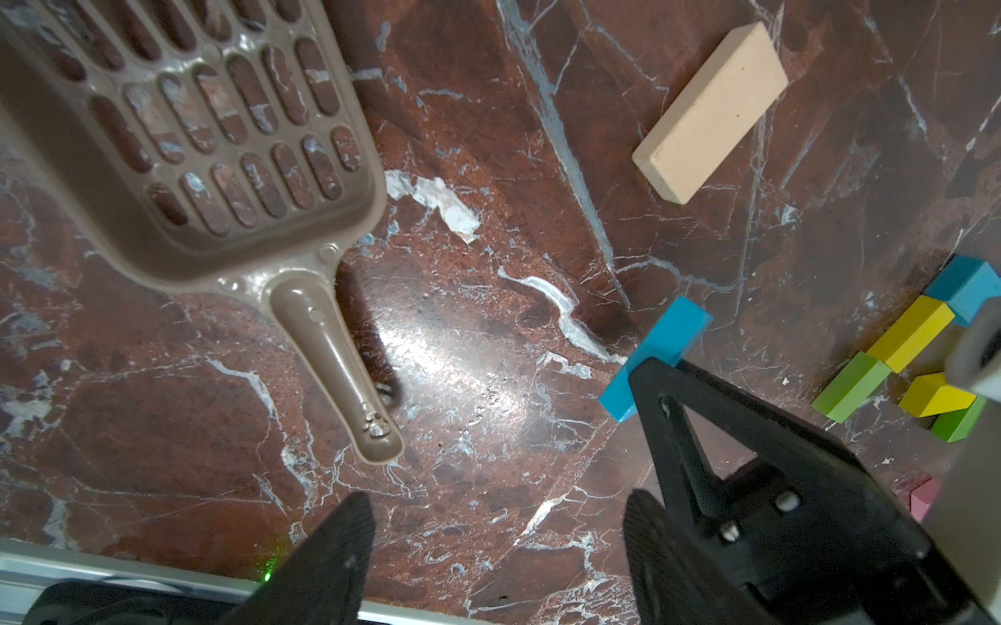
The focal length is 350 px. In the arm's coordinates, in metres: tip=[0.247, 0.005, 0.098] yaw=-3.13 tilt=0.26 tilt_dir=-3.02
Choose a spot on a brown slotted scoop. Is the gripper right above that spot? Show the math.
Brown slotted scoop: pixel (179, 135)
Where the gripper would land: (451, 341)
Gap right in the picture: about -0.084 m
Gap up in the picture: about 0.087 m
Picture right, in the arm's axes = (cos(yaw), sin(yaw)) = (cos(-3.13), sin(-3.13)) = (-1.000, -0.012)
Picture up, in the arm's axes = (-sin(yaw), cos(yaw)) = (0.012, -1.000)
Move = gap right * picture right + gap up * picture up = -0.084 * (-1.000, -0.012) + 0.087 * (0.012, -1.000) = (0.085, -0.086) m
New position = tip + move = (0.247, 0.005) + (0.085, -0.086) = (0.332, -0.081) m
Distance to move = sqrt(0.085^2 + (-0.086)^2) = 0.121 m
Lined up (within 0.02 m)? 0.121 >= 0.02, so no
